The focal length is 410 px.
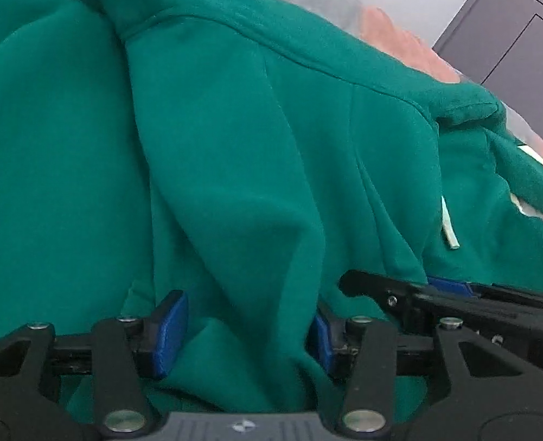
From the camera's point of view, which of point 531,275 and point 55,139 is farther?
point 531,275

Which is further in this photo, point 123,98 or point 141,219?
point 123,98

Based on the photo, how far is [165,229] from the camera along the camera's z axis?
185 mm

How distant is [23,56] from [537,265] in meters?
0.440

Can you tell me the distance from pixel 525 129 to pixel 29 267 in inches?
37.61

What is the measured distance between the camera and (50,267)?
0.501ft

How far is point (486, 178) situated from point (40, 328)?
43.3 cm

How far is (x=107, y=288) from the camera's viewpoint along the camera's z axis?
16.5cm

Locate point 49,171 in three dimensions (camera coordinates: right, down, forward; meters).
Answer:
(-0.105, -0.023, 0.173)

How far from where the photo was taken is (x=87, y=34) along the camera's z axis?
22.7 centimetres

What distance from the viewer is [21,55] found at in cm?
17.9

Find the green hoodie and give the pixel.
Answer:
[192,148]

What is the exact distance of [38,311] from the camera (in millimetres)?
140

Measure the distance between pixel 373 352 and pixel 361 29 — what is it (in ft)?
1.973

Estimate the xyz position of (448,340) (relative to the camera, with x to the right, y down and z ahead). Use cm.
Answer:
(4.3, 2.9, 8.9)

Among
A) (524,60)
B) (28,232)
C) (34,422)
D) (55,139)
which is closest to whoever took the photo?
(34,422)

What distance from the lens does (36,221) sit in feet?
0.516

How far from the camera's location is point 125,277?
0.567 ft
